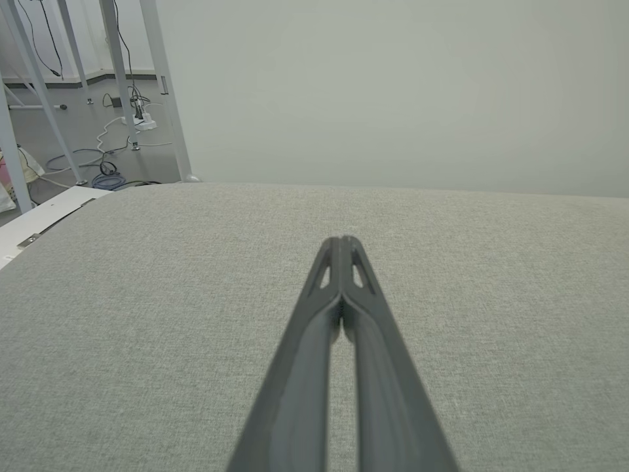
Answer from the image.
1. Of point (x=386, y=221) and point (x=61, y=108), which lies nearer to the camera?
Point (x=386, y=221).
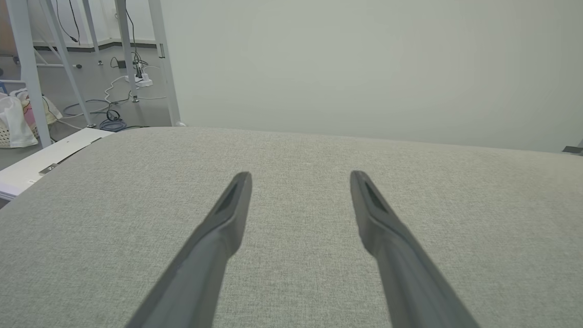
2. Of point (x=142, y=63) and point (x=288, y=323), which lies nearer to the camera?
Point (x=288, y=323).
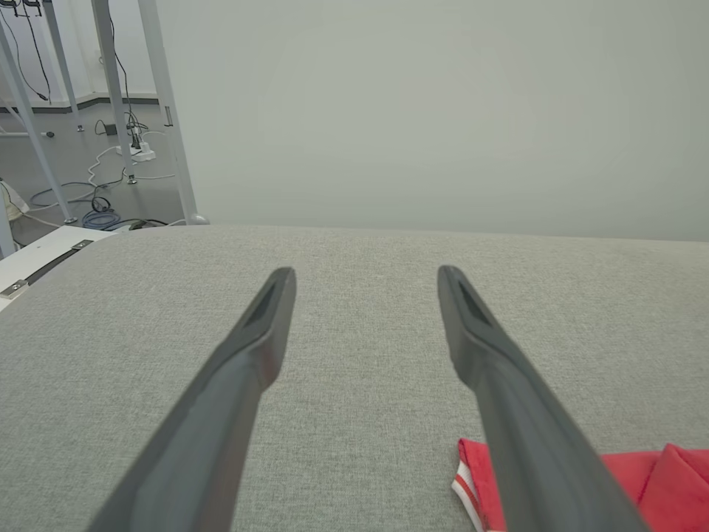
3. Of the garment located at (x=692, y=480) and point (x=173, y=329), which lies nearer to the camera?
The garment located at (x=692, y=480).
